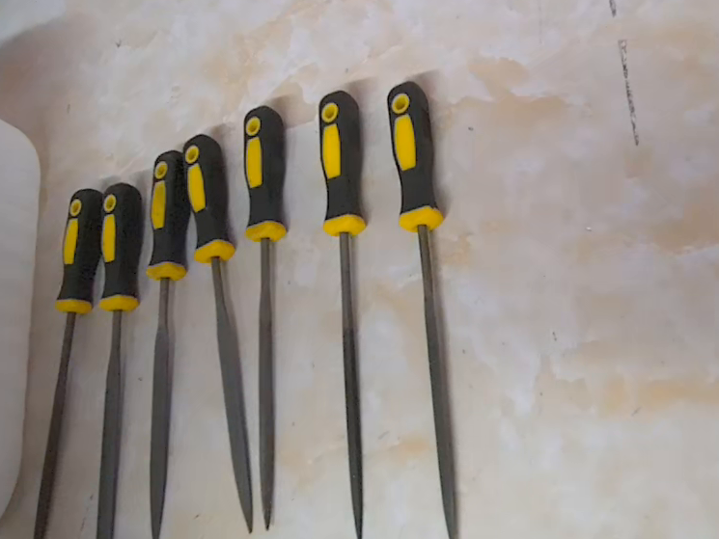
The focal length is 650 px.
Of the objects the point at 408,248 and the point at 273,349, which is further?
the point at 273,349

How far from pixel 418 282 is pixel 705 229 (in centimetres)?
11.2

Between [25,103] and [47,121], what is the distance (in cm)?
3.0

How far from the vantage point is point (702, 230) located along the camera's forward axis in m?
0.21

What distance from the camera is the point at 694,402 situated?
0.20m

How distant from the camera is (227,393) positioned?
29.9 cm

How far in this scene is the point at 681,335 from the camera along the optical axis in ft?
0.67

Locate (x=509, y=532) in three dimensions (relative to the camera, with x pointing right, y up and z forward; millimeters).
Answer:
(53, -86, 220)

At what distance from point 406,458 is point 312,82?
0.18m

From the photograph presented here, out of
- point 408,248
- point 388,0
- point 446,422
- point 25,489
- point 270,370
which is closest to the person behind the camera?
point 446,422

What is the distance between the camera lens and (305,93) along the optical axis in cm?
32.6

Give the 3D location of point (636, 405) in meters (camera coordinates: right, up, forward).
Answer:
(0.094, -0.043, 0.206)

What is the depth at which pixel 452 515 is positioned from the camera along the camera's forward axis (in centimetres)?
23.2

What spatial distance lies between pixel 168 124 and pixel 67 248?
7.9 cm

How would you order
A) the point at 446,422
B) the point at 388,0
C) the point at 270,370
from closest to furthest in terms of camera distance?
the point at 446,422 → the point at 270,370 → the point at 388,0

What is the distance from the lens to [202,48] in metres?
0.38

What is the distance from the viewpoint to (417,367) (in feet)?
0.84

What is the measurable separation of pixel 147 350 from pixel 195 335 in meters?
0.03

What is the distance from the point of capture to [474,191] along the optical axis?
0.857 ft

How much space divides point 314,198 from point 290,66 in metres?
0.07

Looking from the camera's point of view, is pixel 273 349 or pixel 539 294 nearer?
pixel 539 294

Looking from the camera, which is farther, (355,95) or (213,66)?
(213,66)

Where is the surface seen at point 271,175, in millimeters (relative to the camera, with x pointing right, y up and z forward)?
(-37, 41, 313)
